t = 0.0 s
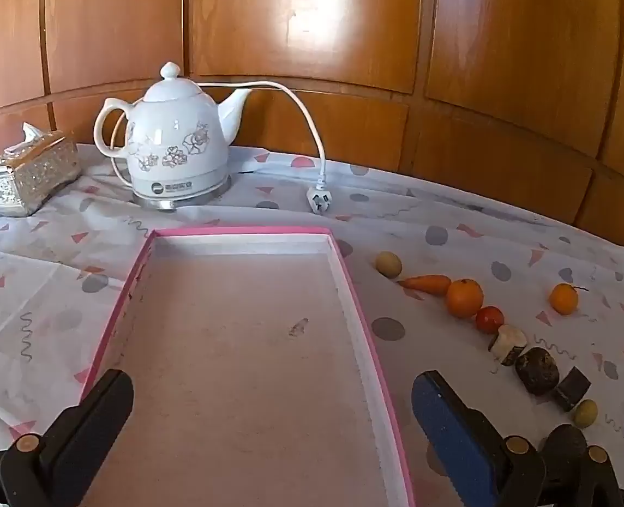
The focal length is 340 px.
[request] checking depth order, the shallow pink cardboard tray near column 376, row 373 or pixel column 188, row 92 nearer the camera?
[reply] The shallow pink cardboard tray near column 376, row 373.
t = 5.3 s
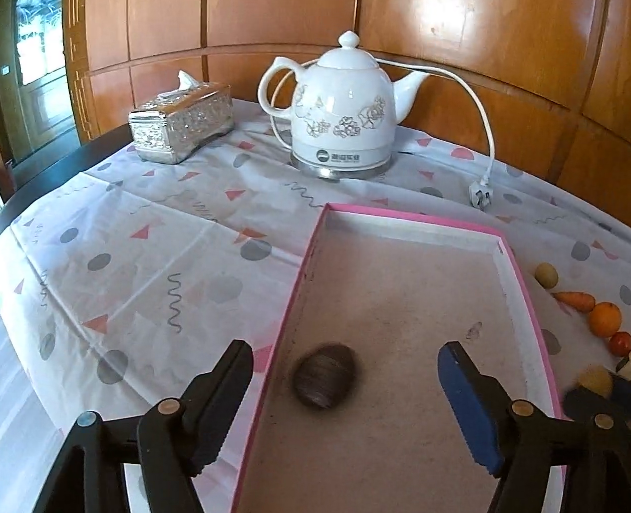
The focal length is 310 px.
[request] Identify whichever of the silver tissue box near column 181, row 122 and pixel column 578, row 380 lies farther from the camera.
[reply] The silver tissue box near column 181, row 122.
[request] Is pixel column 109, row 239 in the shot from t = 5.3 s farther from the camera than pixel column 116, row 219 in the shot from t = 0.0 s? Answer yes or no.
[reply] No.
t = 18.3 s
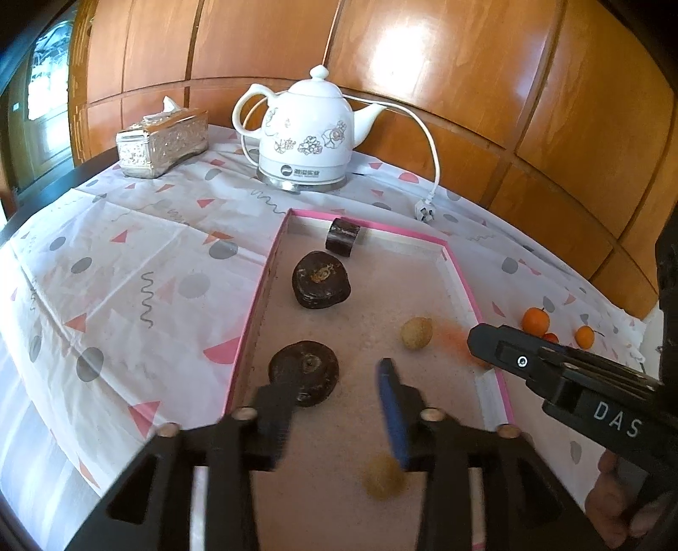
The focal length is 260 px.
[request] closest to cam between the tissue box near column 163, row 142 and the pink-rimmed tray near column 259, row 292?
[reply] The pink-rimmed tray.
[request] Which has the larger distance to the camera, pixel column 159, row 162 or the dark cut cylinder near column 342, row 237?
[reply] Pixel column 159, row 162.
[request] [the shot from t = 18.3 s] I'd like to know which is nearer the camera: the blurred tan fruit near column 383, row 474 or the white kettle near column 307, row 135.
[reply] The blurred tan fruit.
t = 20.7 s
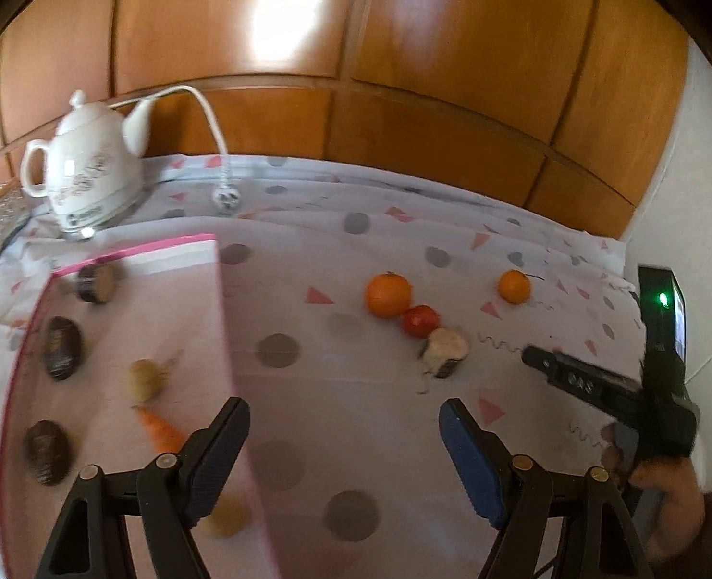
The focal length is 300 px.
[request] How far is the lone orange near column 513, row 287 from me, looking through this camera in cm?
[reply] 29.9 cm.
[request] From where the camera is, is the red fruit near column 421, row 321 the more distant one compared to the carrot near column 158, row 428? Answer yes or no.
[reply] Yes.
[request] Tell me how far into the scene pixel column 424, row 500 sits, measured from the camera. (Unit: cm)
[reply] 13.9 cm.
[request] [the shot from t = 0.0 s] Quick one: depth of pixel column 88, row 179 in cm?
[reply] 49.2 cm.
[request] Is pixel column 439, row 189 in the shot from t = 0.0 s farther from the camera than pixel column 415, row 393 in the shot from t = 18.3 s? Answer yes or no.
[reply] Yes.
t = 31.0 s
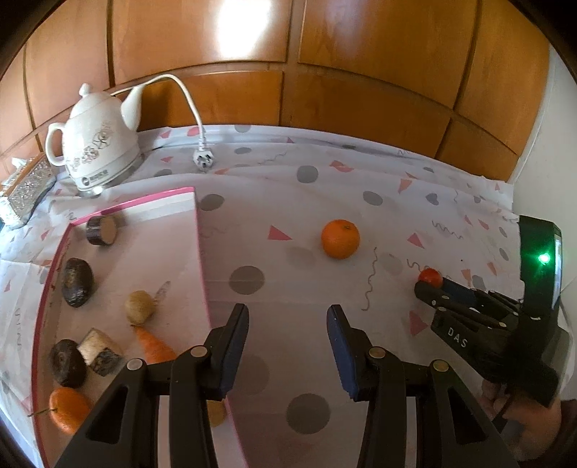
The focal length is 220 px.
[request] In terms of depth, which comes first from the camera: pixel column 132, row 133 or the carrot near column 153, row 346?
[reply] The carrot near column 153, row 346.
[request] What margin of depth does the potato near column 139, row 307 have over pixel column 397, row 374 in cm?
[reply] 7.7 cm.
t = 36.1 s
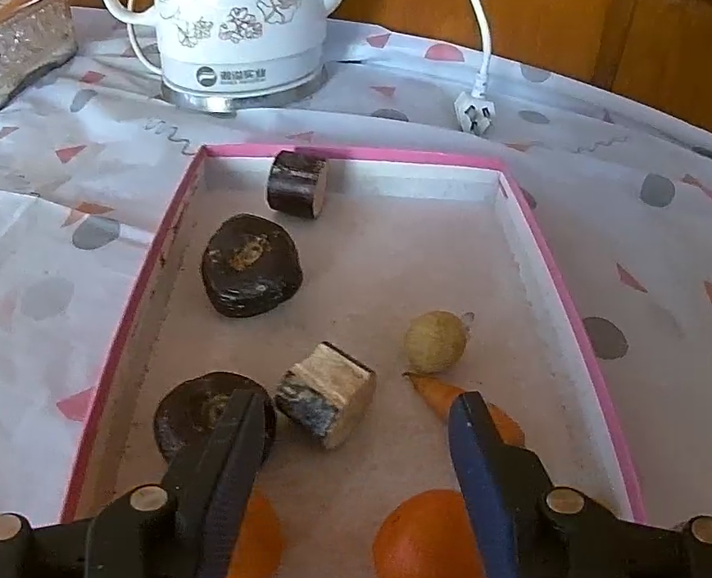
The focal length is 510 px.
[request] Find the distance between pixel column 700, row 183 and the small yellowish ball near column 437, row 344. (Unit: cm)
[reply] 36.3 cm.
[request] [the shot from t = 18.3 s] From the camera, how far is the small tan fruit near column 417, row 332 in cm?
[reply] 19.2 cm.
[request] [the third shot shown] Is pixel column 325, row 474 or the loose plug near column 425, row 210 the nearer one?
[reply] Pixel column 325, row 474.
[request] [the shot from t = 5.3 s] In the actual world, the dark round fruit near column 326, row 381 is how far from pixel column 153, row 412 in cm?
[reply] 11.4 cm.
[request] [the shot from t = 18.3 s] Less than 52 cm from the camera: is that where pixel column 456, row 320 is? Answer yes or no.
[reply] Yes.
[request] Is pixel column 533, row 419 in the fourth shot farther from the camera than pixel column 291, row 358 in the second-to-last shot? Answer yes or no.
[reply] Yes.
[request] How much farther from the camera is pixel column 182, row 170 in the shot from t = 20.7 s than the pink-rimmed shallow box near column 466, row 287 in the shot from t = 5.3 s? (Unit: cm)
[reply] 11.0 cm.
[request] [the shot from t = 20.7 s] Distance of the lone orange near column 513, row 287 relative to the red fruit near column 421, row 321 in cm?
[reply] 15.0 cm.
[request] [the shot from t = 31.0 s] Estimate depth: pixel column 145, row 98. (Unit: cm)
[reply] 30.4 cm.
